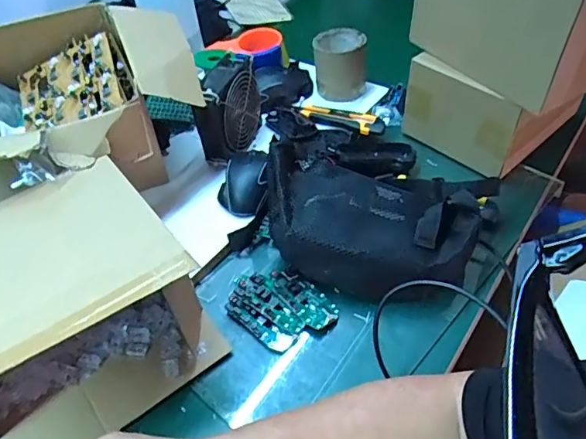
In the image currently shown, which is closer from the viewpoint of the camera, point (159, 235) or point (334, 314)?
point (159, 235)

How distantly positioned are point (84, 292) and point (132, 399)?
12.3 cm

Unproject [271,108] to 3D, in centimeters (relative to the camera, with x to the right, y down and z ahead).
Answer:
(-3.4, -17.8, 80.6)

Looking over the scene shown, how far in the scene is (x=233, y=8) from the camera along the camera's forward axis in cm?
123.7

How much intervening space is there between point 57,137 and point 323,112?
0.384m

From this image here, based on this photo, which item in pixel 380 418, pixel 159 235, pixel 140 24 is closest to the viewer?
pixel 380 418

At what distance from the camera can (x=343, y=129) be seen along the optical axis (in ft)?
2.486

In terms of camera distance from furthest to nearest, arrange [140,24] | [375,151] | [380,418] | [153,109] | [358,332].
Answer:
[153,109], [375,151], [140,24], [358,332], [380,418]

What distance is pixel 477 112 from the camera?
65.4 centimetres

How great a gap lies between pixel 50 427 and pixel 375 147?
20.31 inches

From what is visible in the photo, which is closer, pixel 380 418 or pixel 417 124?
pixel 380 418

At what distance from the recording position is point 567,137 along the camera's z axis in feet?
2.276

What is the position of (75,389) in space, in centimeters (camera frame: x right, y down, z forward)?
(-21.8, 17.1, 50.7)

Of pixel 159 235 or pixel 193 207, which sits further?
pixel 193 207

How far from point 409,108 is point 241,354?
1.412 feet

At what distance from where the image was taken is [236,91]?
701 millimetres

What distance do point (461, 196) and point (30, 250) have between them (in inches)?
18.18

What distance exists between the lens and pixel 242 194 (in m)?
0.657

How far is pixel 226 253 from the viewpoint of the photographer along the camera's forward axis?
2.061ft

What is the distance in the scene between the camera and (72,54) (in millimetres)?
678

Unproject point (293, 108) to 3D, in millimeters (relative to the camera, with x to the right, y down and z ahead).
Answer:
(1, -177, 801)

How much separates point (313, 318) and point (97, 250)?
0.232m

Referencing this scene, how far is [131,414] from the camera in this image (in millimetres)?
493
